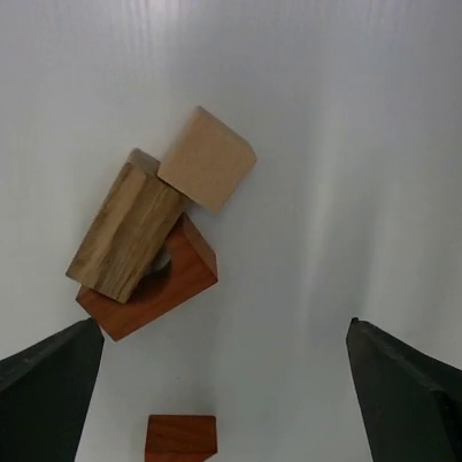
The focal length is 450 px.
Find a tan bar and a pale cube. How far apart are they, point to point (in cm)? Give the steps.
Tan bar: at (123, 230), depth ≈ 19.0 cm
Pale cube: at (206, 158), depth ≈ 17.9 cm
Difference in the image plane ≈ 4.5 cm
Depth difference = 19.0 − 17.9 = 1.1 cm
Total distance = √(difference in the image plane² + depth difference²) = √(4.5² + 1.1²) = 4.6 cm
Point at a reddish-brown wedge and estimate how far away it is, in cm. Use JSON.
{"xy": [178, 449], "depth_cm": 25.8}
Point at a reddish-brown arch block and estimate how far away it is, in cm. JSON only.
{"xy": [172, 292], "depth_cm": 20.6}
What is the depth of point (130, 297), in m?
0.210
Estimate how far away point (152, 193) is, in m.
0.184
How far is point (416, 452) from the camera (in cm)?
9.3
